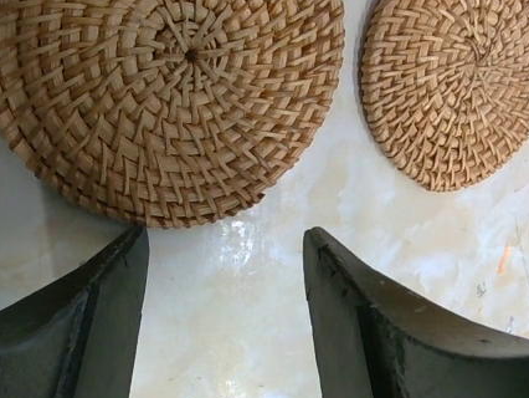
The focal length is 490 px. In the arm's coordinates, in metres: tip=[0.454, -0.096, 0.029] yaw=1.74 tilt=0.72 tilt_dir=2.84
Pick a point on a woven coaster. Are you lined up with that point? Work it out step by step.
Woven coaster: at (462, 55)
Going straight down, the gripper lands at: (210, 225)
Error right in the picture ~ 0.097 m
Error up in the picture ~ 0.055 m
Picture right, in the arm's axes = (cos(yaw), sin(yaw)) = (cos(1.74), sin(1.74)) = (-0.168, 0.986)
Picture up, in the arm's axes = (-sin(yaw), cos(yaw)) = (-0.986, -0.168)
Move = error right * picture right + error up * picture up = 0.097 * (-0.168, 0.986) + 0.055 * (-0.986, -0.168) = (-0.071, 0.086) m
Target = tip + move = (0.454, -0.096) + (-0.071, 0.086) = (0.383, -0.010) m
Distance to move = sqrt((-0.071)**2 + 0.086**2) = 0.112 m
Lined up (within 0.02 m)? 0.112 >= 0.02, so no
